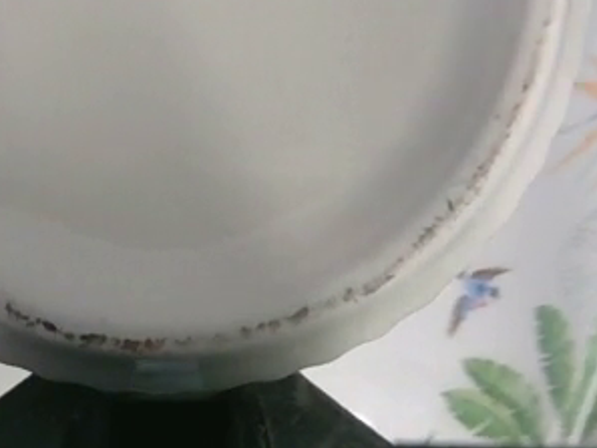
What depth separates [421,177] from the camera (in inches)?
3.22

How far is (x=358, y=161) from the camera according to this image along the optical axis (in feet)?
0.266

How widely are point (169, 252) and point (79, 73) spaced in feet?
0.060

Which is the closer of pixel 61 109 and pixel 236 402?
pixel 61 109

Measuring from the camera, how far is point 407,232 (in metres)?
0.082

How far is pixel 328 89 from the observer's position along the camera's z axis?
0.080m

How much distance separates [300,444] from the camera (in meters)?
0.086

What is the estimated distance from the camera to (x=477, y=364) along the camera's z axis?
33.6 centimetres

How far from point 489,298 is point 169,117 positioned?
0.875 ft

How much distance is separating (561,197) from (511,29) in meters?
0.269

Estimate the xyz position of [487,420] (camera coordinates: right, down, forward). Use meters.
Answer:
(0.071, 0.076, 0.347)

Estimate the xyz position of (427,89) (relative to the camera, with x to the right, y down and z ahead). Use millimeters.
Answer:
(11, -12, 82)

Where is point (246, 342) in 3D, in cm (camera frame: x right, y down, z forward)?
(-0.5, 1.1, 8.2)

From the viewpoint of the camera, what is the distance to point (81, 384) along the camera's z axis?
0.096 m

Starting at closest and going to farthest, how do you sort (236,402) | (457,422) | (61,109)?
(61,109) < (236,402) < (457,422)

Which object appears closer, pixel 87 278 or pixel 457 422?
pixel 87 278

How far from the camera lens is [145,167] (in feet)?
0.256

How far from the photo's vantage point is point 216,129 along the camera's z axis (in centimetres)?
7.9

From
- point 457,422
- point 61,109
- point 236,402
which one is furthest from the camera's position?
point 457,422

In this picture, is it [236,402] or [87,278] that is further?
[236,402]

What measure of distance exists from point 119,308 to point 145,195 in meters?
0.011

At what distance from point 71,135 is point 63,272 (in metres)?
0.013
